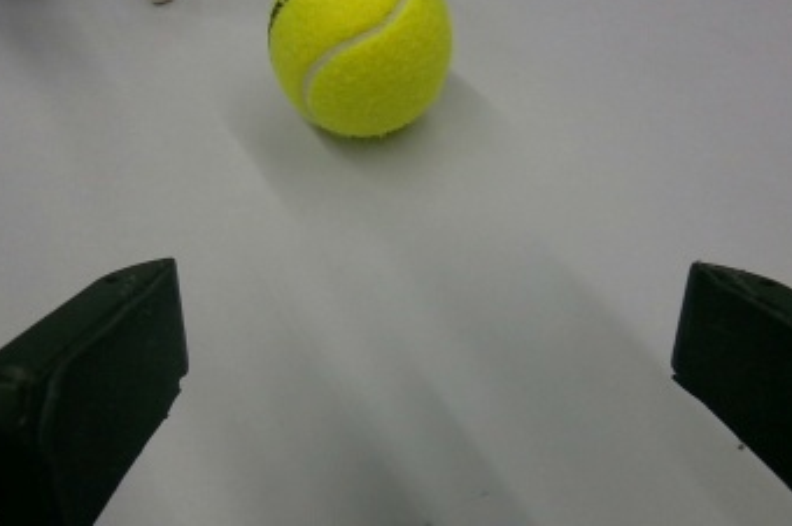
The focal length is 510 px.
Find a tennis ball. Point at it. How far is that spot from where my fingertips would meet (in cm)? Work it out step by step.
Where the fingertips would meet: at (425, 275), depth ≈ 11.2 cm
Tennis ball: at (359, 31), depth ≈ 15.7 cm
Ahead = object depth − fingertip depth = 15.7 − 11.2 = 4.5 cm
Right of the fingertips ≈ -1.7 cm
Down from the fingertips ≈ -7.3 cm
Distance = √(ahead² + right² + down²) = √(4.5² + (-1.7)² + (-7.3)²) = 8.7 cm
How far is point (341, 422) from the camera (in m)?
0.148
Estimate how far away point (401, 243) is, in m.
0.181
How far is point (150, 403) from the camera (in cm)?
7.4
